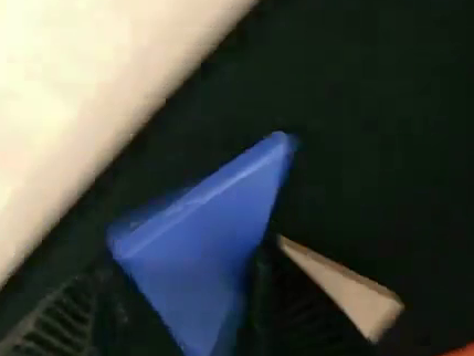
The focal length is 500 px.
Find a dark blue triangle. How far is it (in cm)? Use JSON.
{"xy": [201, 255], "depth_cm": 11.4}
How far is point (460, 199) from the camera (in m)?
0.118
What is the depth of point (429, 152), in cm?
11.4
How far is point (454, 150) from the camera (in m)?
0.114
